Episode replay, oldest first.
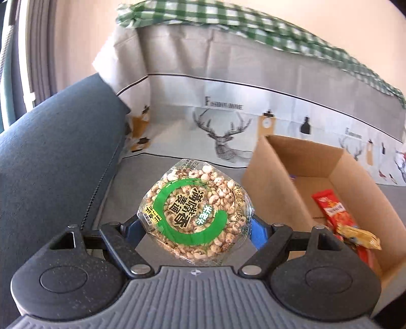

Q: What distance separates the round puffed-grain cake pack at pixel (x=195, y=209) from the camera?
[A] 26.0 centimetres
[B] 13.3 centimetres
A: B
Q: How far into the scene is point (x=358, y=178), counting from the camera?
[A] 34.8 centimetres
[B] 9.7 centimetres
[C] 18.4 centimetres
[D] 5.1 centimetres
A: A
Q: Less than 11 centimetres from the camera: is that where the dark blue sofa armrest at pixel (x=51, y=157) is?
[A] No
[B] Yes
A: A
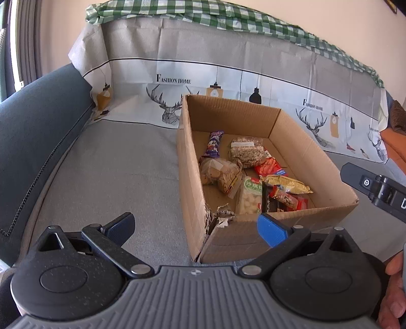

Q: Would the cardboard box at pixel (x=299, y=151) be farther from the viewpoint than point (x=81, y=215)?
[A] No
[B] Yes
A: B
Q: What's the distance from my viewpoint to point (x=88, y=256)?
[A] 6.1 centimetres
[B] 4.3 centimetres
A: A
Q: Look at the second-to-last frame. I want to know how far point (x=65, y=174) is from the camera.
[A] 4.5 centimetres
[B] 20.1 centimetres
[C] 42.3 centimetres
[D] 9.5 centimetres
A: B
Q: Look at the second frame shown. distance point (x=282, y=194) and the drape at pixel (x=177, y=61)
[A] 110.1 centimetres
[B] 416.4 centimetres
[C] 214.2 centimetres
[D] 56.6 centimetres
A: D
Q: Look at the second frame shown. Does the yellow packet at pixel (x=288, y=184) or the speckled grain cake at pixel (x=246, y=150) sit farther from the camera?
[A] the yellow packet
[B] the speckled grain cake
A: B
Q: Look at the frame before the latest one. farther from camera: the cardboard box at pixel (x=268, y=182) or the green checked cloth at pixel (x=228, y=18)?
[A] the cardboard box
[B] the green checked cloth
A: B
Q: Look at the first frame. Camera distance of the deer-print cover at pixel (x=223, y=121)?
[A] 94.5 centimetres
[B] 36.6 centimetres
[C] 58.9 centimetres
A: C
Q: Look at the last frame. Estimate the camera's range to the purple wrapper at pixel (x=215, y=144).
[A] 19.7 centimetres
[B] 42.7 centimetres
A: B
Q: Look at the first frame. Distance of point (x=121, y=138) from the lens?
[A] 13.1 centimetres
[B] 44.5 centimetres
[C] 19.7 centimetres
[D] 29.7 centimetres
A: B
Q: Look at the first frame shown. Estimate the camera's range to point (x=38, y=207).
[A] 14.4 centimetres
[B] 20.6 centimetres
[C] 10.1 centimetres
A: A
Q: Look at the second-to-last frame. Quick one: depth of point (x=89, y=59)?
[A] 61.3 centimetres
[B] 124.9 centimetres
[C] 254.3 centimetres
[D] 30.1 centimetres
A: A
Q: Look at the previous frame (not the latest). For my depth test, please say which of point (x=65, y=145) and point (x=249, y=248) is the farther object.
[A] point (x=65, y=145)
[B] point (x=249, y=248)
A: B
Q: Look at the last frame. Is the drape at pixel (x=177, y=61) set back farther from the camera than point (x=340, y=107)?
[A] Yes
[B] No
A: B
